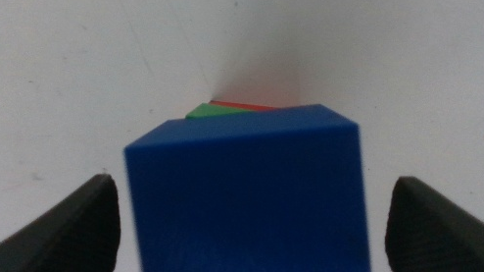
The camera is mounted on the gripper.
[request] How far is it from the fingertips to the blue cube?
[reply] roughly 1.1 centimeters
